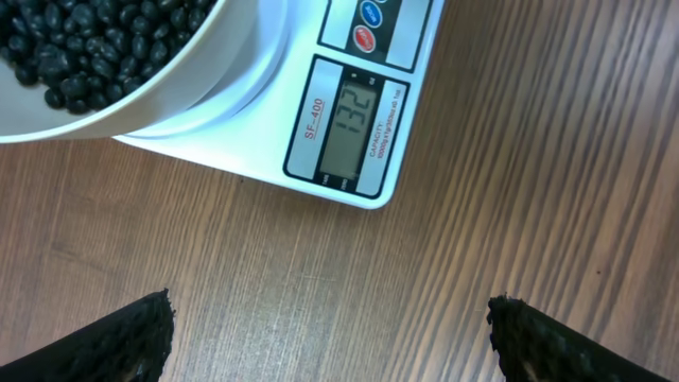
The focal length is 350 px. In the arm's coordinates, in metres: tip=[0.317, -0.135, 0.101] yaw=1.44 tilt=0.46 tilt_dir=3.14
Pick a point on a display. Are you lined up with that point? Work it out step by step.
Display: pixel (352, 118)
Going straight down, the gripper lands at: (350, 248)
Offset right in the picture ≈ 0.001 m
Offset up in the picture ≈ 0.074 m
Picture right, in the arm's axes = (cos(yaw), sin(yaw)) = (cos(1.44), sin(1.44)) = (0.130, 0.991)
Picture up, in the arm's axes = (-sin(yaw), cos(yaw)) = (-0.991, 0.130)
Move = offset right · picture right + offset up · picture up = 0.001 · (0.130, 0.991) + 0.074 · (-0.991, 0.130) = (-0.073, 0.011) m
Target = tip + move = (0.317, -0.135) + (-0.073, 0.011) = (0.244, -0.124) m
Distance to move = √((-0.073)² + 0.011²) = 0.074 m
Lined up (within 0.02 m)? 0.074 ≥ 0.02, so no
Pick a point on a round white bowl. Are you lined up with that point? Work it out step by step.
Round white bowl: pixel (183, 83)
Going straight down, the gripper lands at: (350, 248)
Offset right in the picture ≈ -0.054 m
Offset up in the picture ≈ 0.070 m
Picture right, in the arm's axes = (cos(yaw), sin(yaw)) = (cos(1.44), sin(1.44)) = (0.130, 0.991)
Picture up, in the arm's axes = (-sin(yaw), cos(yaw)) = (-0.991, 0.130)
Move = offset right · picture right + offset up · picture up = -0.054 · (0.130, 0.991) + 0.070 · (-0.991, 0.130) = (-0.076, -0.044) m
Target = tip + move = (0.317, -0.135) + (-0.076, -0.044) = (0.241, -0.179) m
Distance to move = √((-0.076)² + (-0.044)²) = 0.088 m
Lined up (within 0.02 m)? 0.088 ≥ 0.02, so no
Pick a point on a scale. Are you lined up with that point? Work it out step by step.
Scale: pixel (300, 122)
Going straight down, the gripper lands at: (350, 248)
Offset right in the picture ≈ -0.027 m
Offset up in the picture ≈ 0.071 m
Picture right, in the arm's axes = (cos(yaw), sin(yaw)) = (cos(1.44), sin(1.44)) = (0.130, 0.991)
Picture up, in the arm's axes = (-sin(yaw), cos(yaw)) = (-0.991, 0.130)
Move = offset right · picture right + offset up · picture up = -0.027 · (0.130, 0.991) + 0.071 · (-0.991, 0.130) = (-0.074, -0.018) m
Target = tip + move = (0.317, -0.135) + (-0.074, -0.018) = (0.243, -0.153) m
Distance to move = √((-0.074)² + (-0.018)²) = 0.076 m
Lined up (within 0.02 m)? 0.076 ≥ 0.02, so no
